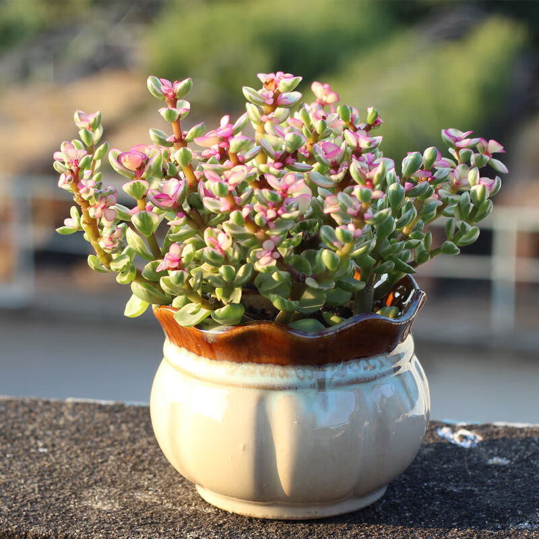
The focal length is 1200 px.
* **est. length of the ceramic flower pot at 292,410:** 4.7 inches
* **the potted succulent plant at 279,288 real width:** 7.3 inches
* **the succulent plant at 269,206 longest dimension:** 7.0 inches
* **the potted succulent plant at 279,288 depth (from camera):** 20.0 inches
* **the ceramic flower pot at 292,410 distance from viewpoint:** 20.2 inches
